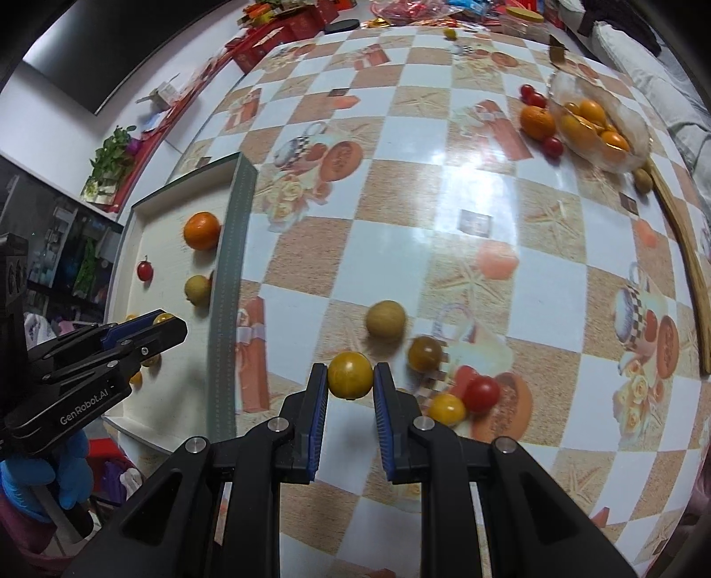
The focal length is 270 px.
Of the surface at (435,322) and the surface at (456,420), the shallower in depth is the surface at (456,420).
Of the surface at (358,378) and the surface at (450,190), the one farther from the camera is the surface at (450,190).
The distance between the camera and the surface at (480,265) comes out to 6.8 inches.
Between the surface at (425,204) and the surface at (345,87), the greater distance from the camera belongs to the surface at (345,87).
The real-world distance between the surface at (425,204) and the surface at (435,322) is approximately 3.6 inches.
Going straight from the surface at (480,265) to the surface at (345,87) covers 11.0 inches.
